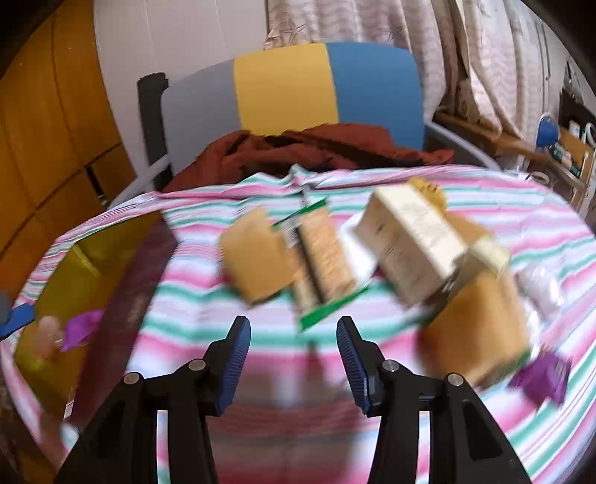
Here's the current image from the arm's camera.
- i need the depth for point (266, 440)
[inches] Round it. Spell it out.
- Four inches.
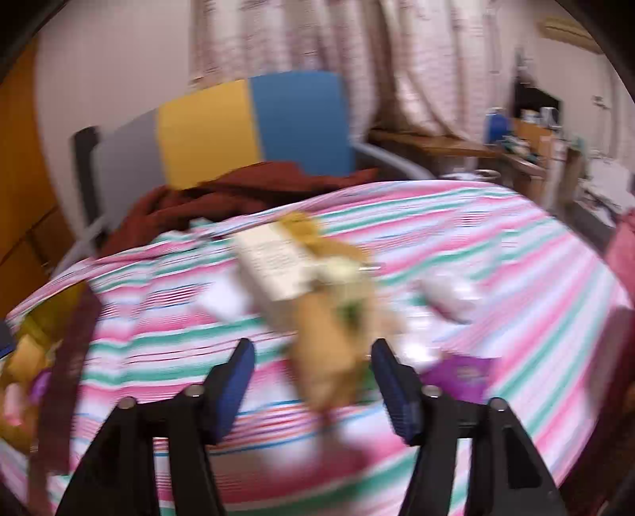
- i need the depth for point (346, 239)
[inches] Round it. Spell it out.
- Thirteen inches.
